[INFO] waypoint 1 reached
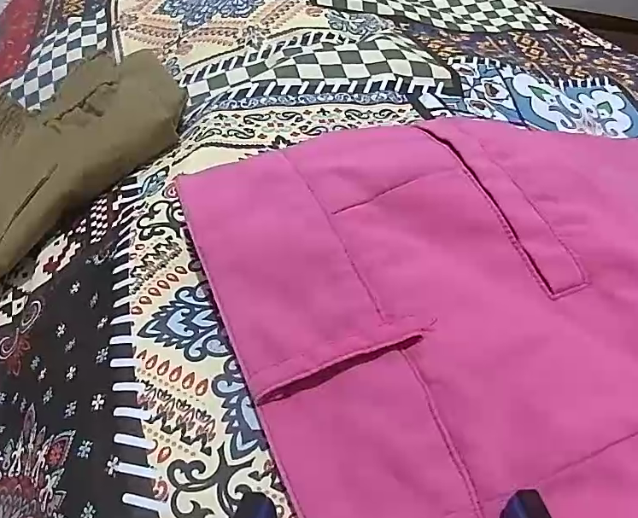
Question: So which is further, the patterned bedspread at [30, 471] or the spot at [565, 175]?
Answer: The spot at [565, 175]

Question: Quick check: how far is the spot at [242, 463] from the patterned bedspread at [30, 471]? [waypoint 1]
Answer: 0.091 m

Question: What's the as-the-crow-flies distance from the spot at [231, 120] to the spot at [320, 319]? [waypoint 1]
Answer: 0.167 m

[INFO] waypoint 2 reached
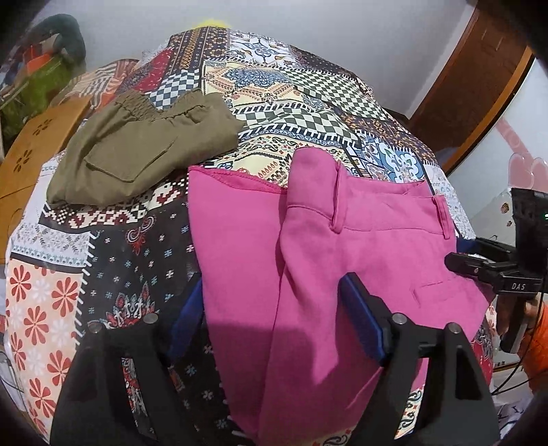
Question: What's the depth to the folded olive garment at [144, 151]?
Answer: 0.190 m

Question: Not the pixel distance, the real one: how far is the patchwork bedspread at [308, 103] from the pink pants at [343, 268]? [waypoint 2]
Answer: 0.320 m

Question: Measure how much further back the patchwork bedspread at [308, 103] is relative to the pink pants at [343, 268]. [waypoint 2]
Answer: 0.217 m

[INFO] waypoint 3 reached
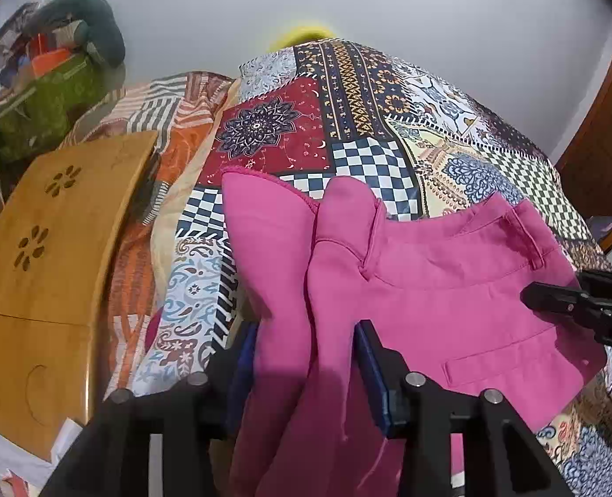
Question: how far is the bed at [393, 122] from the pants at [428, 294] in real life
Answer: 0.286 m

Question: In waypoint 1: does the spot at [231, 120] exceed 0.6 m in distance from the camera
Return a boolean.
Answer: False

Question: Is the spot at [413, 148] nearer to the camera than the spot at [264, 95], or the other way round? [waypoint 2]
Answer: The spot at [264, 95]

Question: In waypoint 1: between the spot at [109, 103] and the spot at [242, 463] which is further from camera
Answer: The spot at [109, 103]

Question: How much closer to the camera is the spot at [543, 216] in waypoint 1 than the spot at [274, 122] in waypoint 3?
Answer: 0.161 m

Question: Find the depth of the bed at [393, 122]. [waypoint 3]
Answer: 0.339 m

